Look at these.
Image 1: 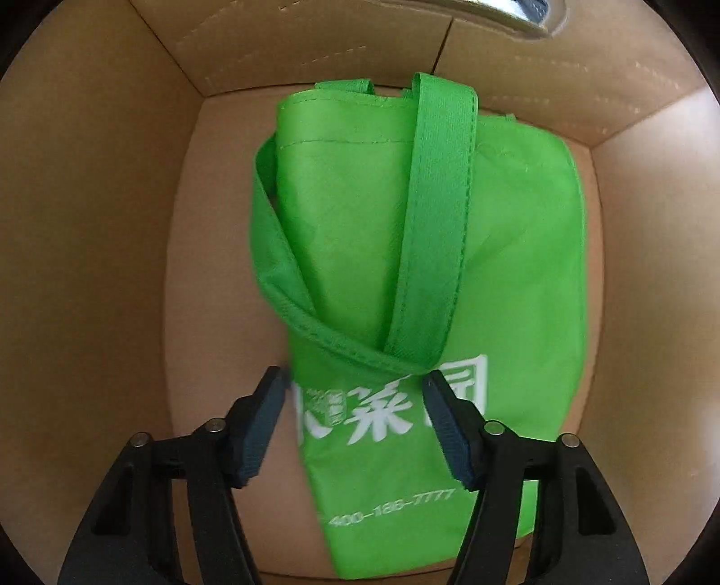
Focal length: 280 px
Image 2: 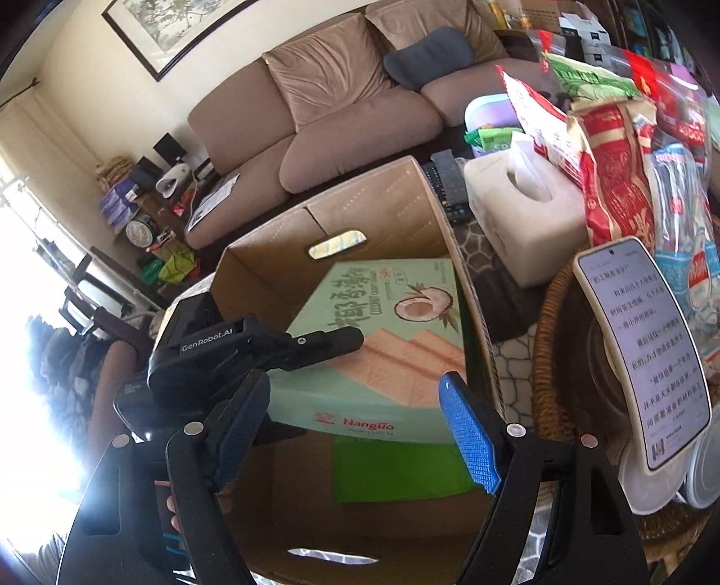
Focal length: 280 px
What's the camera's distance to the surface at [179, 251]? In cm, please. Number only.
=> 133.6
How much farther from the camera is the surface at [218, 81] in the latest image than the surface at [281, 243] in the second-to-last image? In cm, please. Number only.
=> 106.4
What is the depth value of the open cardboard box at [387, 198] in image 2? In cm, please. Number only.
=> 29.1
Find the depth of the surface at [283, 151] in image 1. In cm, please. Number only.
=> 9.7
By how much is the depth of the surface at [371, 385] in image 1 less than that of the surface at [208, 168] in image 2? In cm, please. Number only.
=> 133.0
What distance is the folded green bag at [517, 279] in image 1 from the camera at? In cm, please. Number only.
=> 12.1
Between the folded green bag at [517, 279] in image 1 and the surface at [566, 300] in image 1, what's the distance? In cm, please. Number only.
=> 4.0
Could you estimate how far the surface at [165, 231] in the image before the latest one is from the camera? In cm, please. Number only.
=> 12.0
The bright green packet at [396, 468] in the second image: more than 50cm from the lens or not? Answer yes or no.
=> No
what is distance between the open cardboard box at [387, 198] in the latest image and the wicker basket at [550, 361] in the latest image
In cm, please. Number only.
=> 22.9
